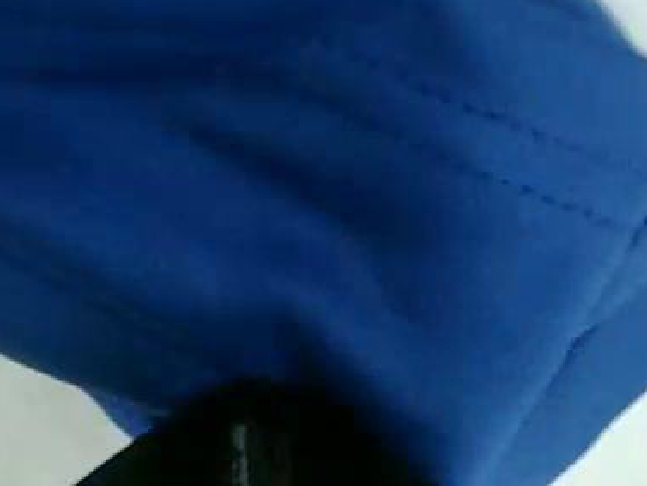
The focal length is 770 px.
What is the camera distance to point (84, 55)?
0.344 feet

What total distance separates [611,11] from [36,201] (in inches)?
3.38

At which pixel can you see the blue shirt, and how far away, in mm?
[179, 141], 112 mm

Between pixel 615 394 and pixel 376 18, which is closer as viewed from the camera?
pixel 376 18

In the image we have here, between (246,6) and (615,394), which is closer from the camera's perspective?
(246,6)

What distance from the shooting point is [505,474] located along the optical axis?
0.425ft

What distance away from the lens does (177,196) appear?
0.113m

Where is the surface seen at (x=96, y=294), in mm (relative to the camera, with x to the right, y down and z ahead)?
(-34, 8, 114)

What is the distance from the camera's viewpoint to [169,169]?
112mm

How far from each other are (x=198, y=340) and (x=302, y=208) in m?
0.026

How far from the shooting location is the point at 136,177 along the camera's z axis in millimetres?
111

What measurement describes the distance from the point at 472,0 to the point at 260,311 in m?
0.053

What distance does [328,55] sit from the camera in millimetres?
107

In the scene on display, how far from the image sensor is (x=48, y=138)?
0.108 m

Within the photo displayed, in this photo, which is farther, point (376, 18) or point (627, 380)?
point (627, 380)

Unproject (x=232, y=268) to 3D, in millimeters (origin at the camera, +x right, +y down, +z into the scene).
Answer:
(-14, 4, 116)

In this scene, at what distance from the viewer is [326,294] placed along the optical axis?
11.8 cm
